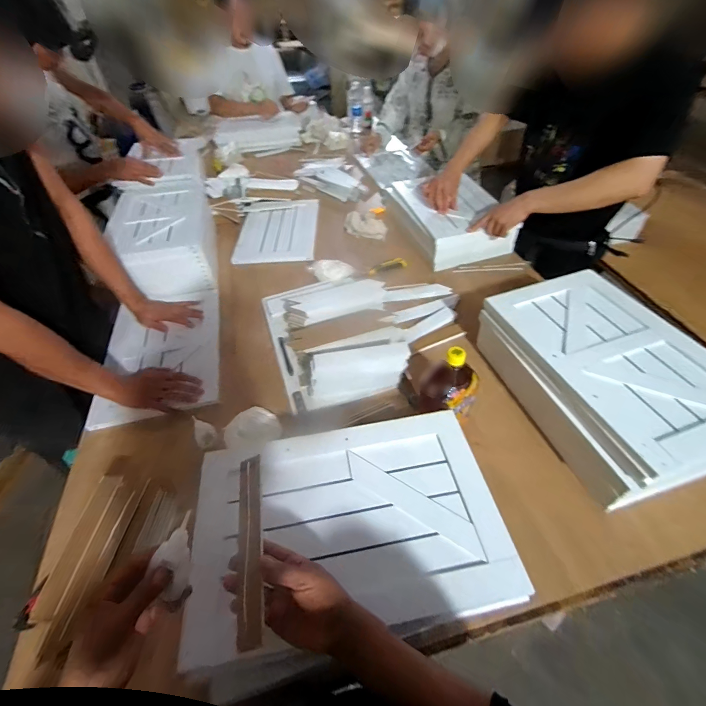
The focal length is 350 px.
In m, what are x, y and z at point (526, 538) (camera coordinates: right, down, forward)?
(0.300, 0.321, 0.614)

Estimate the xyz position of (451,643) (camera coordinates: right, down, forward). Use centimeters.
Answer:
(14.0, 41.1, 50.1)

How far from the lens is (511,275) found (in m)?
1.113

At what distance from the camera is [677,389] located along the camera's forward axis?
23.09 inches

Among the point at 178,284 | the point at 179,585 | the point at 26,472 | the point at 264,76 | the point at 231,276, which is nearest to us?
the point at 179,585

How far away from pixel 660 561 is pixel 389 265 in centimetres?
90.7

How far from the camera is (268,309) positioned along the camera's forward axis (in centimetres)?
99.1

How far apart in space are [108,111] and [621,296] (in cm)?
185.0

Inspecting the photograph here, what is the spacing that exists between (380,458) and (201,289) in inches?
32.03

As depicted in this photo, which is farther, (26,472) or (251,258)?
(26,472)

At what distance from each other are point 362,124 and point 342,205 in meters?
0.949

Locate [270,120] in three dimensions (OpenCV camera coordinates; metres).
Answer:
(-0.441, -1.251, 1.903)

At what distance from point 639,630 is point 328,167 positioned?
7.218 feet

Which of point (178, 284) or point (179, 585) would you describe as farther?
point (178, 284)

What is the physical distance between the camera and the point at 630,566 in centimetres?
55.4

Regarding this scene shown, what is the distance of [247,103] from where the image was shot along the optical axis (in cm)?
197.3

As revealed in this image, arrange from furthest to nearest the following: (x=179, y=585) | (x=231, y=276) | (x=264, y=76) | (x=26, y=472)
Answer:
(x=264, y=76), (x=26, y=472), (x=231, y=276), (x=179, y=585)

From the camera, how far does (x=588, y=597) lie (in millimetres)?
528

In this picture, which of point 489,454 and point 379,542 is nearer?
point 379,542

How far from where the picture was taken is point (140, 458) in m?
0.711

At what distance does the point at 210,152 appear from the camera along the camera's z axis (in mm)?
1869

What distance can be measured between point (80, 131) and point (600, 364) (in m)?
1.747

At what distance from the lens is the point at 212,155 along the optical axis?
1868 millimetres
